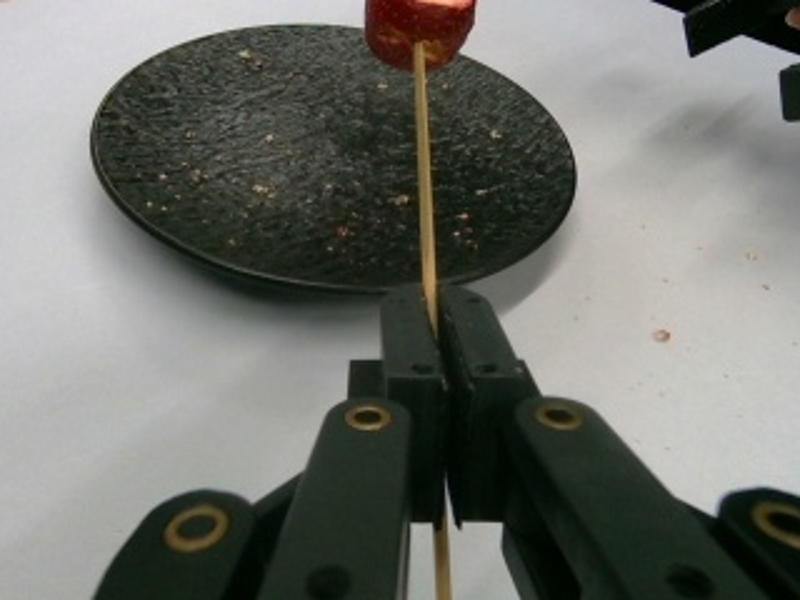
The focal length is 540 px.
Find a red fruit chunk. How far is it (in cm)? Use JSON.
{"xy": [388, 31], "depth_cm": 16.4}
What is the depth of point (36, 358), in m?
0.17
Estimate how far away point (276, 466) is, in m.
0.16
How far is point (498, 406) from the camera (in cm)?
7.7
